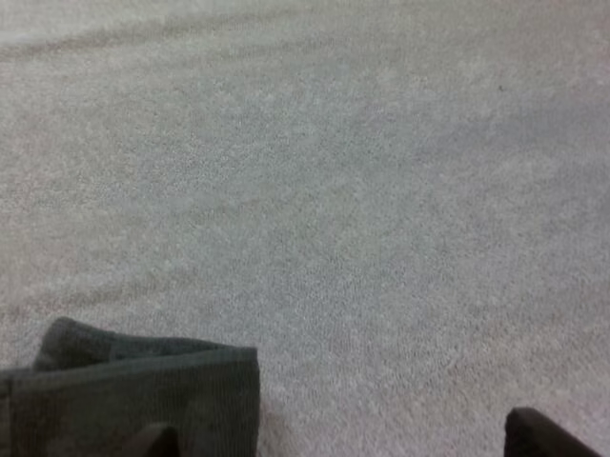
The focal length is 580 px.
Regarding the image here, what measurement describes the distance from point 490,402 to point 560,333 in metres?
0.073

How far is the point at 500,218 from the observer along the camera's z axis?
0.426 m

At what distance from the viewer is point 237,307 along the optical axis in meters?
0.366

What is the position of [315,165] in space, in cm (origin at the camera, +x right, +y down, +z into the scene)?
(-0.2, -5.4, 42.4)

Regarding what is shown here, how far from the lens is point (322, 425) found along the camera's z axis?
1.118ft

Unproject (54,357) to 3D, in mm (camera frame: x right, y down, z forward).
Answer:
(-141, 64, 313)

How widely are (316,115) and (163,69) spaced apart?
0.121m

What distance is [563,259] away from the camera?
1.370ft

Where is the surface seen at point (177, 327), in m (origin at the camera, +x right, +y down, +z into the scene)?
(-0.086, 0.054, 0.355)

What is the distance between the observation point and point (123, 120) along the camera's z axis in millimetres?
416

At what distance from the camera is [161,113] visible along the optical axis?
0.424 meters

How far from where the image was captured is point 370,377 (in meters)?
0.358

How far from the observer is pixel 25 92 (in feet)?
1.361

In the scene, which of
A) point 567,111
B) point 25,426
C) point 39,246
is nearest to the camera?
point 25,426

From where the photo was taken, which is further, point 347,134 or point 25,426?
point 347,134

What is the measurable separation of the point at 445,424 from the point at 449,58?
0.989 feet

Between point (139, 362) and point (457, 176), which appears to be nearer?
point (139, 362)

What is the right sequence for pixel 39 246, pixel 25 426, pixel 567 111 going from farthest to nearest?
1. pixel 567 111
2. pixel 39 246
3. pixel 25 426

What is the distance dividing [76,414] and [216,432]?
0.256 ft

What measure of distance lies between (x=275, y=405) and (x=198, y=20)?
12.22 inches

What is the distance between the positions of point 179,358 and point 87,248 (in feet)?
0.349

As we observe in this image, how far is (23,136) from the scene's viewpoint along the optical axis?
39.9cm

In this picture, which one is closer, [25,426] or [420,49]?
[25,426]
